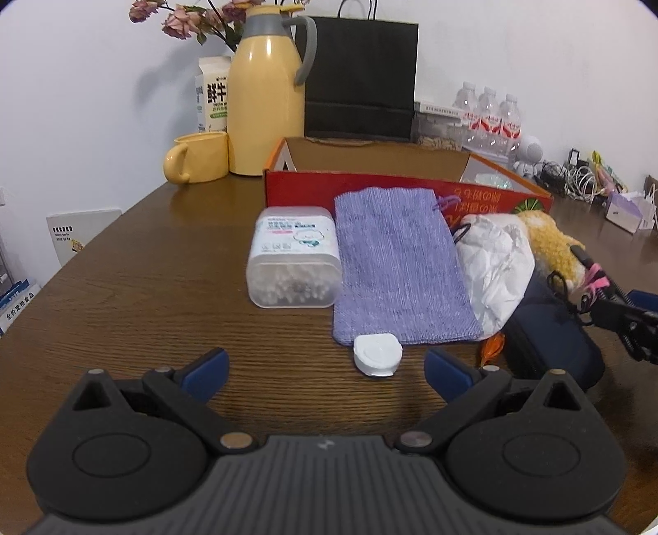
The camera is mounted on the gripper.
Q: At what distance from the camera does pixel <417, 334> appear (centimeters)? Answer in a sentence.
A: From where the picture was taken, pixel <417, 334> is about 18.7 cm away.
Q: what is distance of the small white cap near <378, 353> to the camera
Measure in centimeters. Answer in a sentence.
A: Relative to the camera, the small white cap near <378, 353> sits at a depth of 16.7 cm.
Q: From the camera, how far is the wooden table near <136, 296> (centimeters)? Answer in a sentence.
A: The photo places the wooden table near <136, 296> at a depth of 21.9 cm.
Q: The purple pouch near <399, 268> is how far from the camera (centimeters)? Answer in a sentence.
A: The estimated depth of the purple pouch near <399, 268> from the camera is 22.6 cm.
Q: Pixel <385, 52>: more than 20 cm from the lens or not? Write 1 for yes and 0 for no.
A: 1
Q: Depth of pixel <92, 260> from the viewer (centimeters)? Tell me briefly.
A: Pixel <92, 260> appears at a camera distance of 26.4 cm.
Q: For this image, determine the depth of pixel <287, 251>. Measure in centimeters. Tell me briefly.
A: Pixel <287, 251> appears at a camera distance of 20.1 cm.
